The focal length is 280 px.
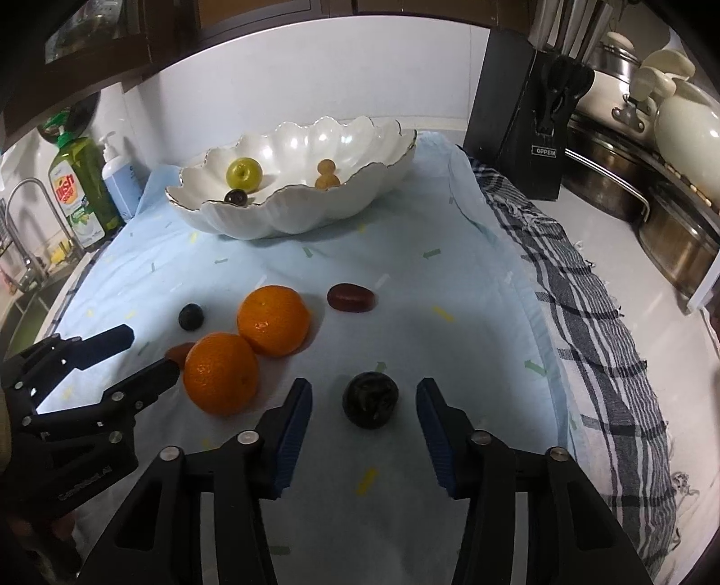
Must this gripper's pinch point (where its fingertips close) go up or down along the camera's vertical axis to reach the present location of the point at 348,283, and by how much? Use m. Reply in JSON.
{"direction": "up", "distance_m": 0.055}

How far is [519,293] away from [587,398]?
8.6cm

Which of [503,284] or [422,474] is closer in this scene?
[422,474]

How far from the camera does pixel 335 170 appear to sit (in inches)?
12.52

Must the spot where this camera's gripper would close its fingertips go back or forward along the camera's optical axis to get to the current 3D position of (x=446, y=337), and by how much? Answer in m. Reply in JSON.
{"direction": "forward", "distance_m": 0.032}

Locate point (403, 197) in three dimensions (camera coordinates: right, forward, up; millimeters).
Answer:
(42, 279, 120)

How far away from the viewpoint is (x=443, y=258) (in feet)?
0.675

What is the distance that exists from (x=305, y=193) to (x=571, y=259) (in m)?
0.245

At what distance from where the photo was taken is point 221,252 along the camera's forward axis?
24.4 centimetres

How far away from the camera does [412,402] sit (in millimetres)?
140

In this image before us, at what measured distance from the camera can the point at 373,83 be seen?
32.1 centimetres

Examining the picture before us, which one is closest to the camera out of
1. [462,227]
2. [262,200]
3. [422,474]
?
[422,474]

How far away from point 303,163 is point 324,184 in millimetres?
127

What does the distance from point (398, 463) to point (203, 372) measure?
0.346 ft

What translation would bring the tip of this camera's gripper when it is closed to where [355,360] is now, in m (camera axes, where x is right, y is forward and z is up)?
(-0.006, 0.030, 0.007)

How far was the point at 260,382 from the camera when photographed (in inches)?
6.02

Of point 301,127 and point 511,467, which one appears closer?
point 511,467

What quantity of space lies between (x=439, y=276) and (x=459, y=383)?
0.267ft

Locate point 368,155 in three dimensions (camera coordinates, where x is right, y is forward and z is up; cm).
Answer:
(0.5, 31.6, 19.6)

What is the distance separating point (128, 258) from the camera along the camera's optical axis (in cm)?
26.5

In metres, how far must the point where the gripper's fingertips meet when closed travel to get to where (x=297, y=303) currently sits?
0.063

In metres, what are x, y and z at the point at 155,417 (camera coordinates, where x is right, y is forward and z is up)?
(-0.140, 0.136, -0.072)

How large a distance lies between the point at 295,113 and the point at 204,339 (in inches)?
15.43

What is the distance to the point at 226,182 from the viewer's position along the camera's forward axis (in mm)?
314

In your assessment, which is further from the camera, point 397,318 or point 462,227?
point 462,227

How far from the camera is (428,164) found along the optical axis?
1.064 feet

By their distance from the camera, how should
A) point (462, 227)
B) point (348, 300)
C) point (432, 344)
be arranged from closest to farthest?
point (432, 344), point (348, 300), point (462, 227)
